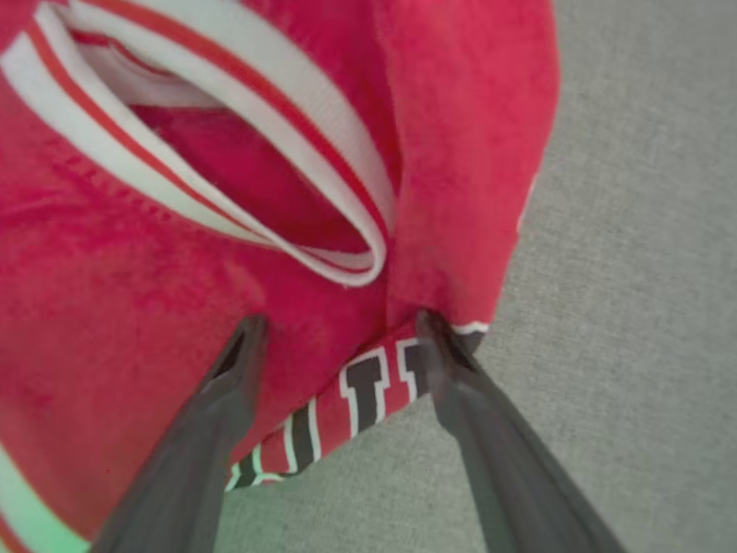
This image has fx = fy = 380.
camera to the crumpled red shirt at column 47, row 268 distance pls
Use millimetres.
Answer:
about 102mm
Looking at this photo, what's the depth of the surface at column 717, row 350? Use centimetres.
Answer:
about 17.1cm
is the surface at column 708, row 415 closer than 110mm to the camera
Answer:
no
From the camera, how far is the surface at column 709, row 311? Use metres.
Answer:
about 0.172m
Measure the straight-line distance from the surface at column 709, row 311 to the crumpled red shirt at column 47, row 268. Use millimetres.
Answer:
about 250mm
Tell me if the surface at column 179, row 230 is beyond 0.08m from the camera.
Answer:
yes
